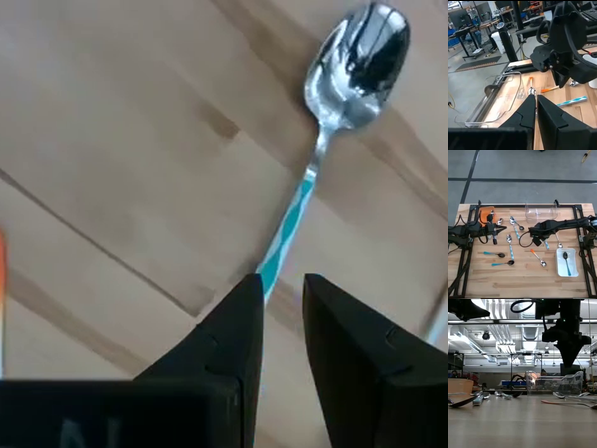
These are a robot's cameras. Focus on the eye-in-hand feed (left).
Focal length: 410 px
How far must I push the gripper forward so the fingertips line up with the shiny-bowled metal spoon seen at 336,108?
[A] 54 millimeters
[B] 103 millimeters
[B]
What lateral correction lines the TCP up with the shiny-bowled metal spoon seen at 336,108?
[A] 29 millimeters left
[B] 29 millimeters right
[B]
